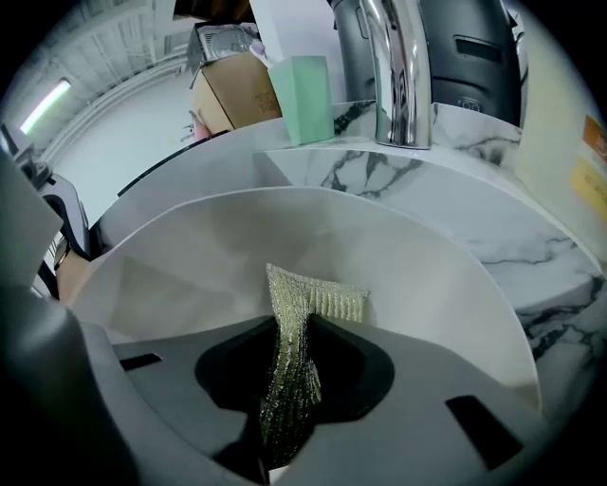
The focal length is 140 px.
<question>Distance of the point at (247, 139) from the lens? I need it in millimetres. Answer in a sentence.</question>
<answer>Along the camera's viewing axis, the point at (247, 139) is 184 millimetres out.</answer>
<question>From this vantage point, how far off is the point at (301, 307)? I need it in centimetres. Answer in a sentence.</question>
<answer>From the viewpoint of this photo, the point at (301, 307) is 10.1 centimetres away.</answer>
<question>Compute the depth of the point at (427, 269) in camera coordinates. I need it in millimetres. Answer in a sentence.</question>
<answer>The distance from the camera to the point at (427, 269) is 82 millimetres.</answer>
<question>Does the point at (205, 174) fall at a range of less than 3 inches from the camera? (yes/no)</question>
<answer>No</answer>
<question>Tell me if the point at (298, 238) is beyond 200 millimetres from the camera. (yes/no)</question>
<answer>No</answer>
